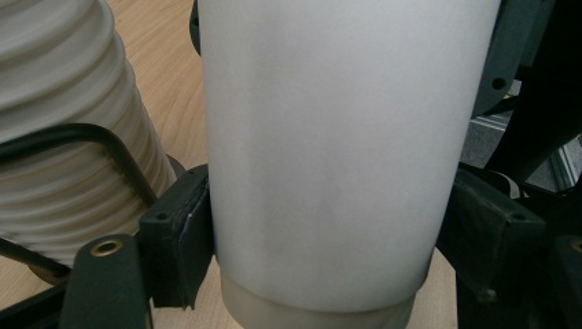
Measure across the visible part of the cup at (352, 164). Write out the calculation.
True size ≈ 5.8 cm
Edge pixels: (209, 164), (457, 164)
Apparent size = 457 - 209 = 248 px
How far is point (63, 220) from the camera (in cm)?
12.8
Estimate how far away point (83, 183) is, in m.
0.120
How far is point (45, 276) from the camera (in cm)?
17.6
